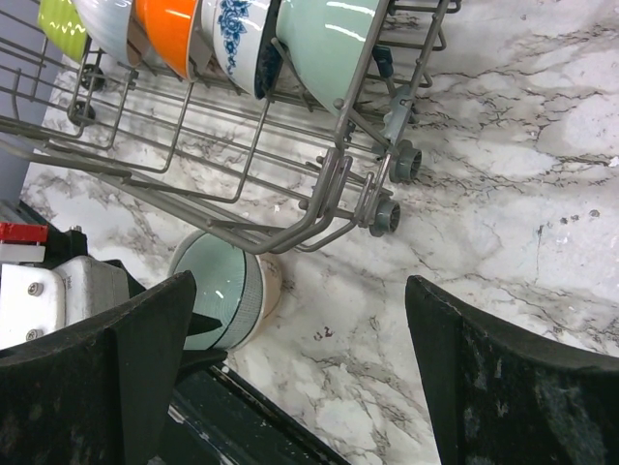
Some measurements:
How far is it, along the gripper's heading, from the fingertips to the pale teal bowl at 323,33 (inches)? No need to be exact. Leave out the unit.
Answer:
6
Pick whichever of the orange bowl at 170,21 and the white bowl at 110,19 is closer to the fingertips.
Answer:
orange bowl
left or right of the gripper, the pale teal bowl at 323,33?
Answer:
right
